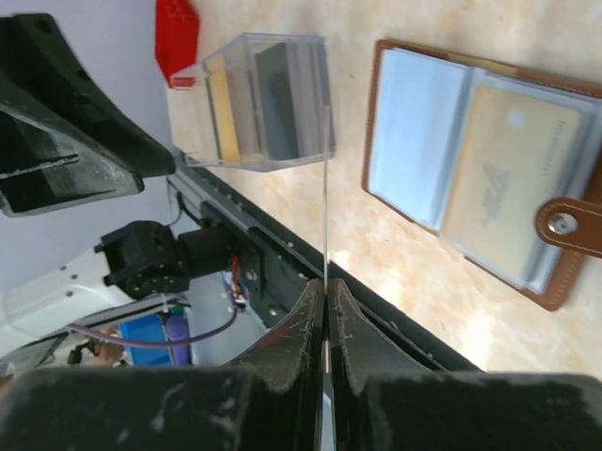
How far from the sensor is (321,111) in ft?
1.035

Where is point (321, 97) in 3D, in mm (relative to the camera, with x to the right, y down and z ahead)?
(16, -97, 314)

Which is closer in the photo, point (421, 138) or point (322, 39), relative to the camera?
point (421, 138)

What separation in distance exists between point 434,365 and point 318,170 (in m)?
0.182

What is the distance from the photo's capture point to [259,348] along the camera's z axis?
0.086m

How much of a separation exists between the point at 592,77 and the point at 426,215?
0.111 metres

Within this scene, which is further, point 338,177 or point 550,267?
point 338,177

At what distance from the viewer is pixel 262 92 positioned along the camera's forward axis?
0.338m

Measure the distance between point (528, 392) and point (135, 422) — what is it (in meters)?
0.030

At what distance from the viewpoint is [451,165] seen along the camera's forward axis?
21.9cm

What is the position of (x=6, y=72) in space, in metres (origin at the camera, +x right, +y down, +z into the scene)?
(-0.161, -0.084, 0.240)

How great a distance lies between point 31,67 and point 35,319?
32.7 cm

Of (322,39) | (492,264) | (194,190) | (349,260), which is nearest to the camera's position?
(492,264)

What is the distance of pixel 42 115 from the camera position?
0.713ft

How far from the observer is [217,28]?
0.466 metres

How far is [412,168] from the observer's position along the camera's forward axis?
246 millimetres

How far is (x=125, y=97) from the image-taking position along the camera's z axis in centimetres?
73.1

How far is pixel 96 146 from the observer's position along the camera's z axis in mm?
217

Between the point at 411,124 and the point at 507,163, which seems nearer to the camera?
the point at 507,163

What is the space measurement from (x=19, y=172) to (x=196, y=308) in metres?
0.656

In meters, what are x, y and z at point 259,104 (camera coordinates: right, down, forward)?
(-0.034, -0.101, 0.347)

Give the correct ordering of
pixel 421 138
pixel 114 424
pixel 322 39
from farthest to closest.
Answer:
pixel 322 39
pixel 421 138
pixel 114 424

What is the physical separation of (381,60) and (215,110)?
230 mm
